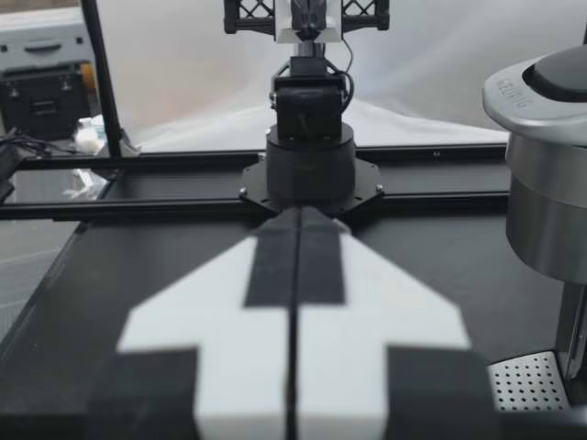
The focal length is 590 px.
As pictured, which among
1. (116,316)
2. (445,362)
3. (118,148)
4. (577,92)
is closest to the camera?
(445,362)

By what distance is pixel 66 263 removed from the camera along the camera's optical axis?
701mm

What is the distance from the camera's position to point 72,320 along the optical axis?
23.79 inches

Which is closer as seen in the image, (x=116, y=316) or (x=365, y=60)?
(x=116, y=316)

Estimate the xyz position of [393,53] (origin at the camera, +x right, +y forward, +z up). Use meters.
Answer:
(0.185, 1.056, 0.317)

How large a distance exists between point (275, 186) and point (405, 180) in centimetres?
21.0

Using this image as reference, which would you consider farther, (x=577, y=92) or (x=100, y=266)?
(x=100, y=266)

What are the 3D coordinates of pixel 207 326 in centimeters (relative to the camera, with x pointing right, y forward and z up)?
(-1.0, 7.1, -1.2)

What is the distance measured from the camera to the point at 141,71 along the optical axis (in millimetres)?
959

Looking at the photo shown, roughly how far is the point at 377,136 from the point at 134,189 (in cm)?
42.2

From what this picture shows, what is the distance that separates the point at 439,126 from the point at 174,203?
51.4 cm

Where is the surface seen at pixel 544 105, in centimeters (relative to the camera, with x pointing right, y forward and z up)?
(13.2, 30.3, 6.4)

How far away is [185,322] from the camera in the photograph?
7.2 cm

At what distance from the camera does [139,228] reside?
77.1 centimetres

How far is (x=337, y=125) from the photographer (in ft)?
2.46

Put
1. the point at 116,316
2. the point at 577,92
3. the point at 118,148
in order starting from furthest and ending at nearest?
the point at 118,148 → the point at 116,316 → the point at 577,92

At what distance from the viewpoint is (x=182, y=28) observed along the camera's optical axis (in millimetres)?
945

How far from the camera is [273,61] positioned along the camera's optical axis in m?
1.02

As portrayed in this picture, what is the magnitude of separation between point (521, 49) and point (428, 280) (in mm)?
517

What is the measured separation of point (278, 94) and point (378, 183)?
19.2 centimetres

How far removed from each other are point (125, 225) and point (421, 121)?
1.905ft

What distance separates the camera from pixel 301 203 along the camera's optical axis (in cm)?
77.4
